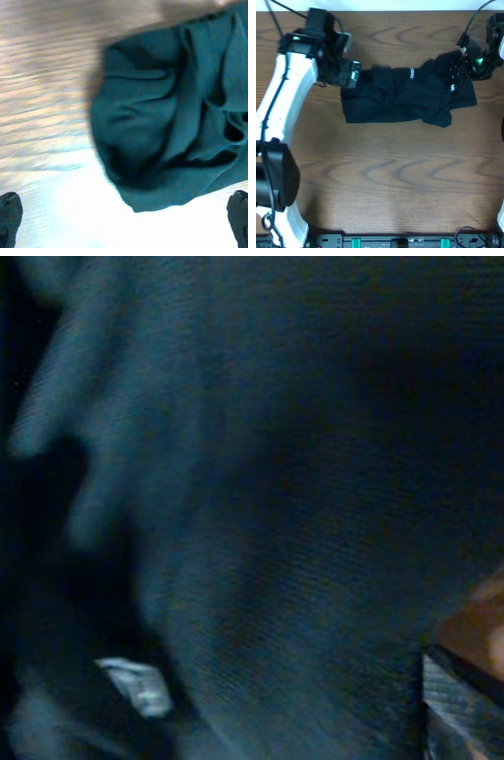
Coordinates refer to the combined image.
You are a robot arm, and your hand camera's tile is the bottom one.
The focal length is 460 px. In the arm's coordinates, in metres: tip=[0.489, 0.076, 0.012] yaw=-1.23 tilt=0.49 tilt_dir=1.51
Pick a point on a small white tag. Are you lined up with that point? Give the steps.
Small white tag: pixel (132, 682)
Where the gripper would land: (198, 658)
Gap right in the image ≈ -0.017 m
Gap up in the image ≈ -0.011 m
Image right, in the arm's axes = (cos(yaw), sin(yaw)) = (cos(-1.23), sin(-1.23)) = (0.334, -0.942)
Image up, in the arm's axes = (-sin(yaw), cos(yaw)) = (0.942, 0.334)
Move = gap right × image right + gap up × image up = -0.017 × (0.334, -0.942) + (-0.011) × (0.942, 0.334) = (-0.016, 0.012) m
New position = tip + move = (0.489, 0.076) + (-0.016, 0.012) = (0.473, 0.088) m
Distance to move = √((-0.016)² + 0.012²) = 0.02000 m
Lined up (within 0.02 m)? 0.02000 ≥ 0.02, so no
